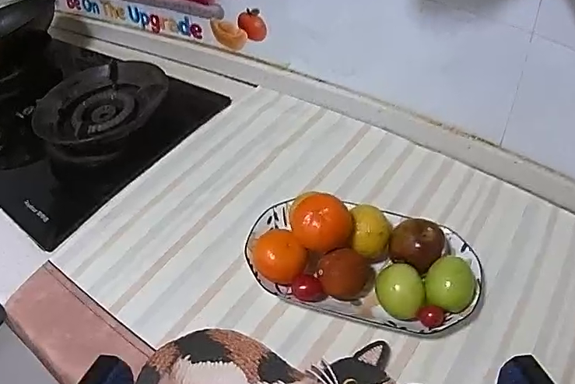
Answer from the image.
Can you estimate how wide the top orange at x=320, y=223 actually is?
A: 40 mm B: 67 mm
B
For this photo, is the fruit plate or the gas stove closer to the camera?
A: the fruit plate B: the gas stove
A
